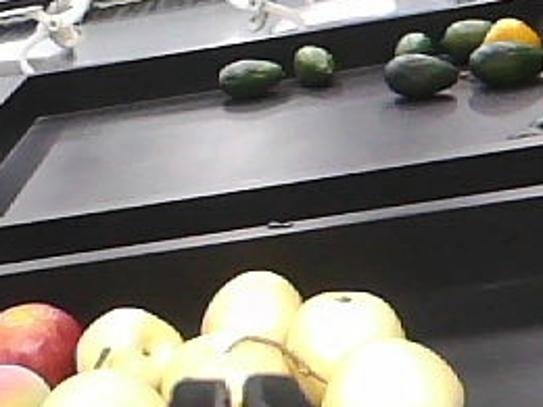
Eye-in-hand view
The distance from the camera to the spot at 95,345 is 69 cm.
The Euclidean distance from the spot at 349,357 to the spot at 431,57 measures 84 cm.
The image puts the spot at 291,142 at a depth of 128 cm.
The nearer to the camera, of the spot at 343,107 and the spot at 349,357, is the spot at 349,357.
